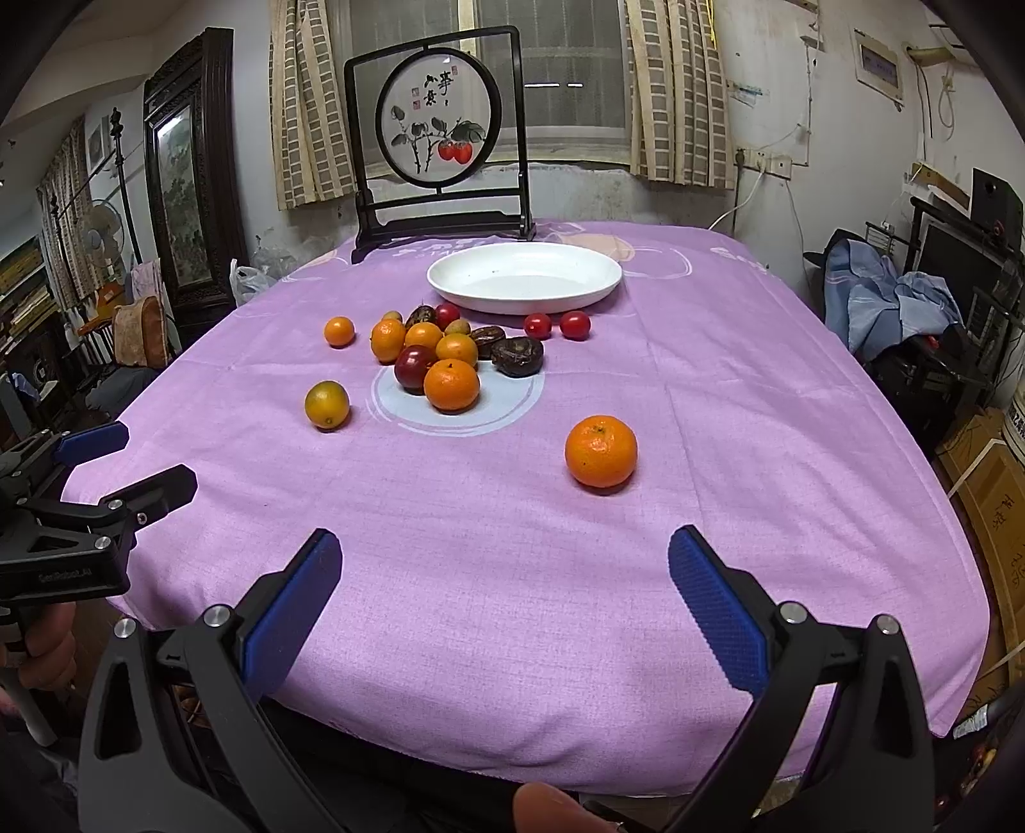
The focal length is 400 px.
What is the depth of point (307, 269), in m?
0.675
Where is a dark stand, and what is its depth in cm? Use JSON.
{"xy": [442, 129], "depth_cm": 58.6}
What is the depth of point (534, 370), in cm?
34.7
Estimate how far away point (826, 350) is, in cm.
34.8
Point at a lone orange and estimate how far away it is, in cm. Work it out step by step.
Position in the image: (601, 450)
Endpoints: (601, 414), (601, 489)
Apparent size = 489 - 414 = 75 px
Physical size: about 4.6 cm
Depth = focal length * physical size / apparent size = 400 * 4.6 / 75 = 24.5 cm
